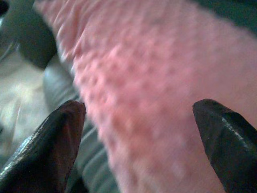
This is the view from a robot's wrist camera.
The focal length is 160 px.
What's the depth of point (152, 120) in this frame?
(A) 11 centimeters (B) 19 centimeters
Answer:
(A) 11 centimeters
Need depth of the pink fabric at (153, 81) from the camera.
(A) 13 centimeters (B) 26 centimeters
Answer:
(A) 13 centimeters
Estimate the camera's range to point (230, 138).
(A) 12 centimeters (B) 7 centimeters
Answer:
(B) 7 centimeters
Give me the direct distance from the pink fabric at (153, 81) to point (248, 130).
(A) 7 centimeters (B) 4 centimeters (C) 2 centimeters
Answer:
(A) 7 centimeters
